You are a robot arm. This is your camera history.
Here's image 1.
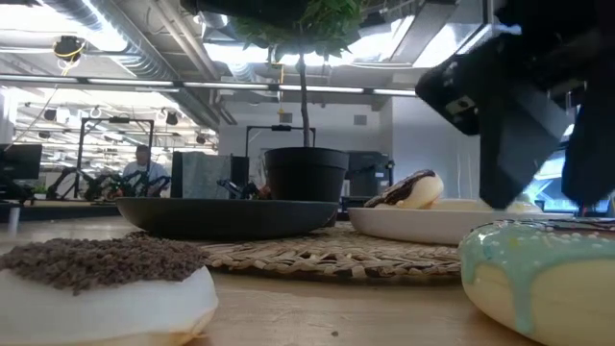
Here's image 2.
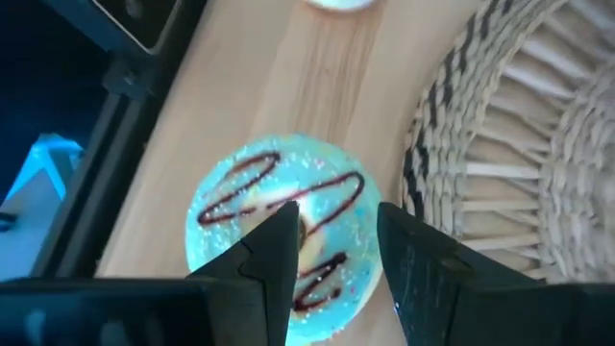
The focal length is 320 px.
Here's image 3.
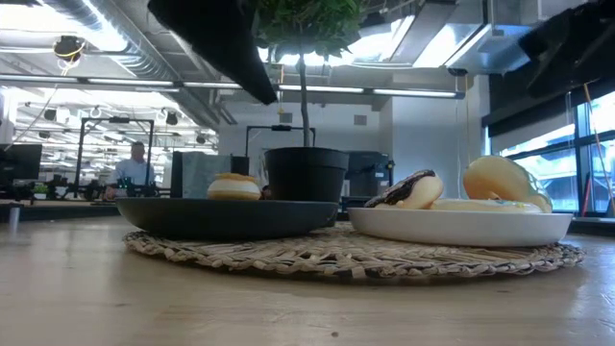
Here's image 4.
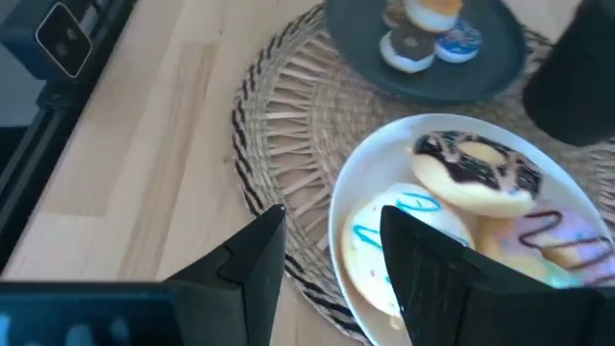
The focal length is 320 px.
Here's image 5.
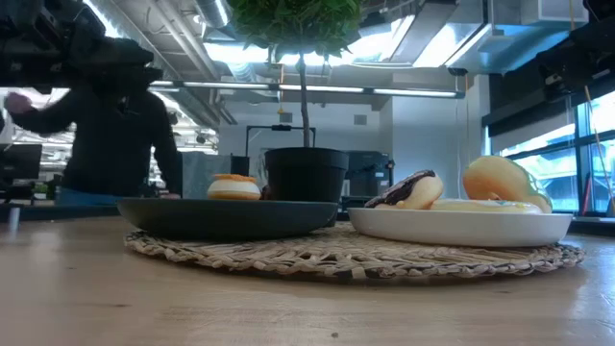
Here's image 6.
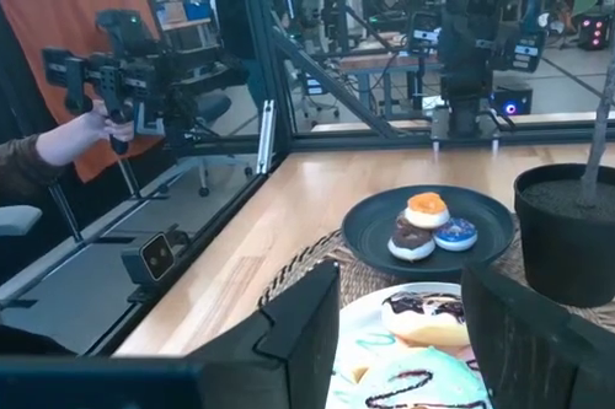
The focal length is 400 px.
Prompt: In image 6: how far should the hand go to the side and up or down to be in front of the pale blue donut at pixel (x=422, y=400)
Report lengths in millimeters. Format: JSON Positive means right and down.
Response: {"right_mm": 24, "down_mm": 114}

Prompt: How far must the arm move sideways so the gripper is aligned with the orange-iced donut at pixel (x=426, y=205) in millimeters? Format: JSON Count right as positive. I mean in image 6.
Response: {"right_mm": 63}

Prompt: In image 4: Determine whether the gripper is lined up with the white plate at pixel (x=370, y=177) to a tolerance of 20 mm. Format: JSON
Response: {"answer": false}

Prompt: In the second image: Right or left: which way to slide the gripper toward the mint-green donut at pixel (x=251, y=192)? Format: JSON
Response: {"answer": "left"}

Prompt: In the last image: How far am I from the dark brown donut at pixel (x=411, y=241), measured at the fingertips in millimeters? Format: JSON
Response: {"answer_mm": 325}

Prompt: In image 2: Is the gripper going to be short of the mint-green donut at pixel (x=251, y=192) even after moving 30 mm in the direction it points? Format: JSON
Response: {"answer": false}

